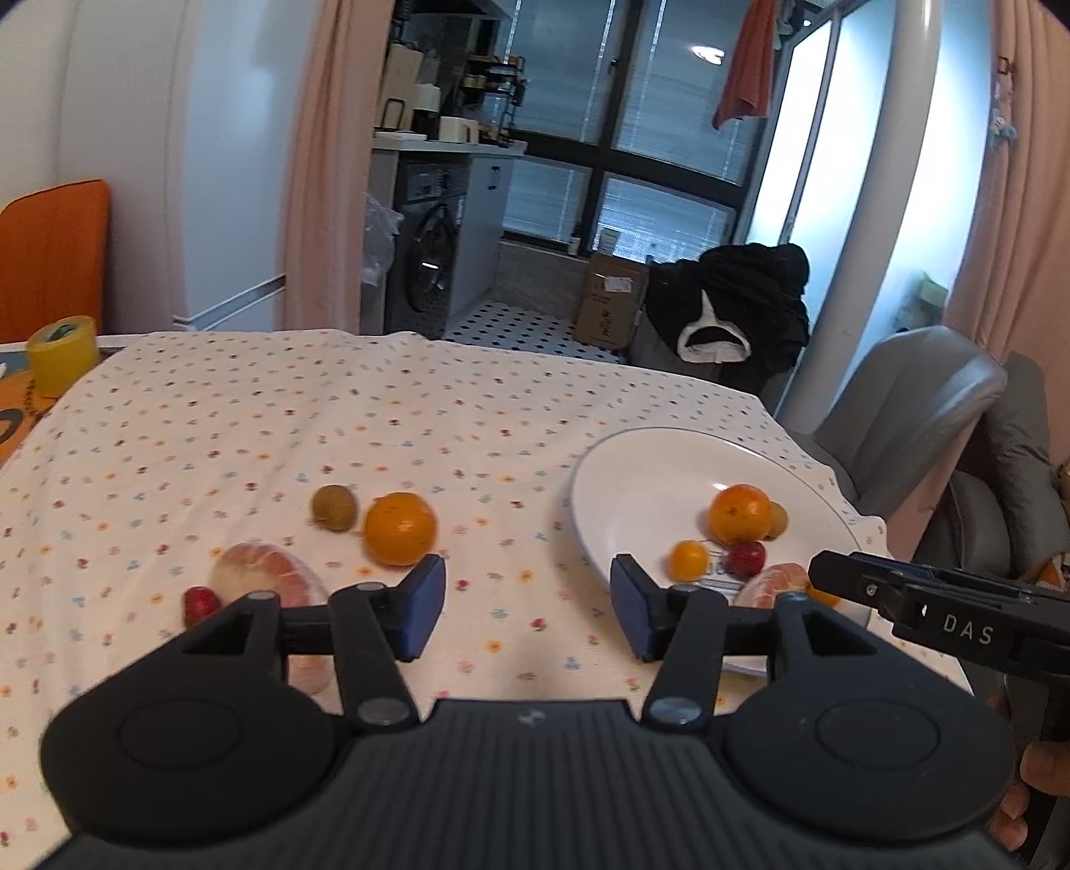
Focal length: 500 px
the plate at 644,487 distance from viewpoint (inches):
13.2
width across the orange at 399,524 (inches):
1.5
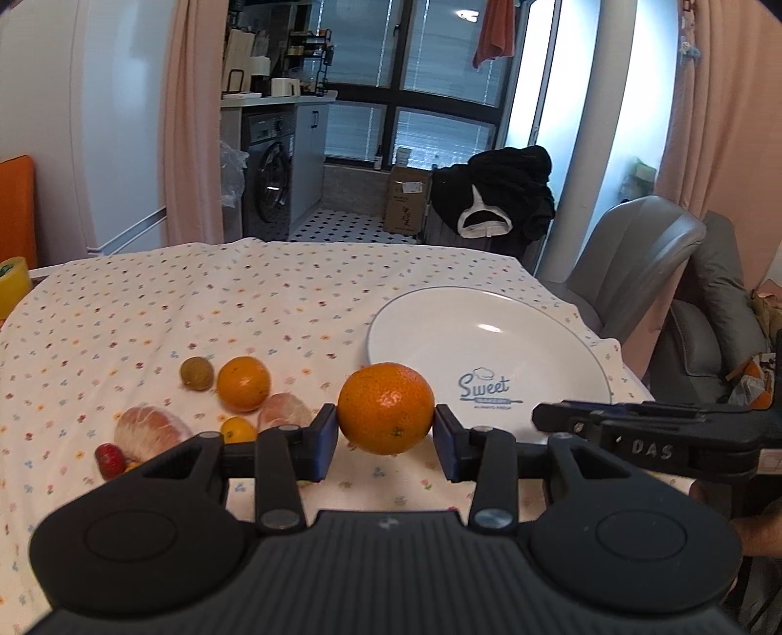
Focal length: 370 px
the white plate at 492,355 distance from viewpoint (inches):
13.0
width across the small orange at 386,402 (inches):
1.5
